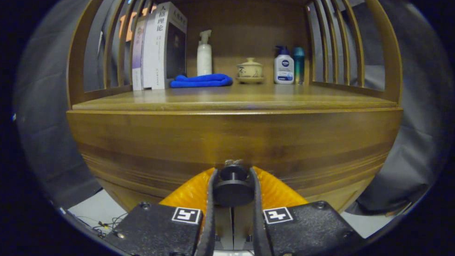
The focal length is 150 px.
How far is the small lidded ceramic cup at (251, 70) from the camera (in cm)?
40.2
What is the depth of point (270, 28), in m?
0.425
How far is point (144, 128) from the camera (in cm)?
13.2
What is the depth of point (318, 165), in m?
0.142
